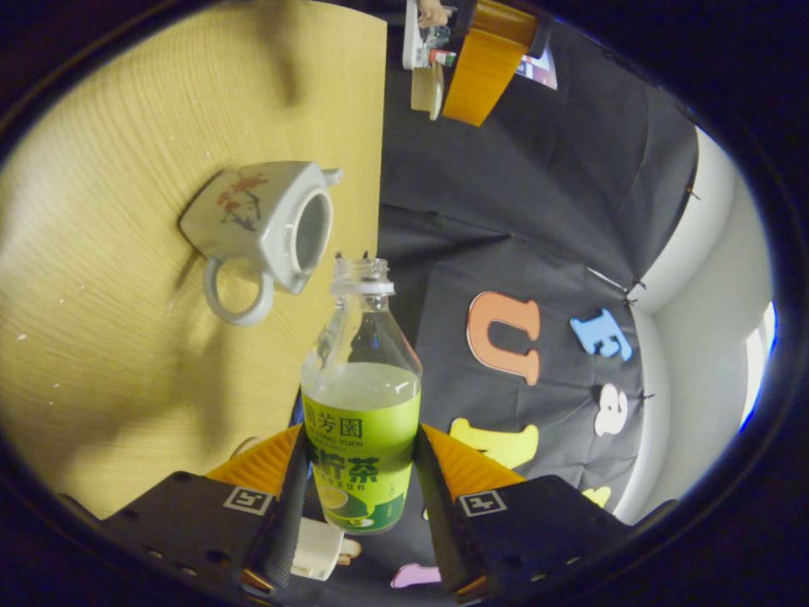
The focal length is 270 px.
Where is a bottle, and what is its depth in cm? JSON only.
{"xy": [361, 373], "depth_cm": 10.7}
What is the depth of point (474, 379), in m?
0.72
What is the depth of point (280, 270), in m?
0.10
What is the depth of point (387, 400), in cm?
10.3
